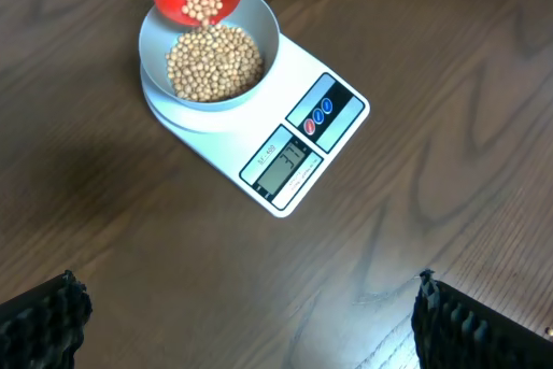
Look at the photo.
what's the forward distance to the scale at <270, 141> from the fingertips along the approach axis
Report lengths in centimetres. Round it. about 25 centimetres
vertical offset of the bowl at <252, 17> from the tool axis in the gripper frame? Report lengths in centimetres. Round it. up: 6 centimetres
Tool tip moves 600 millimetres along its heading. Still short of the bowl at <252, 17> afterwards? nope
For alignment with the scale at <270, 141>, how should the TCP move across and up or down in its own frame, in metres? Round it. right: 0.02 metres, then down: 0.05 metres
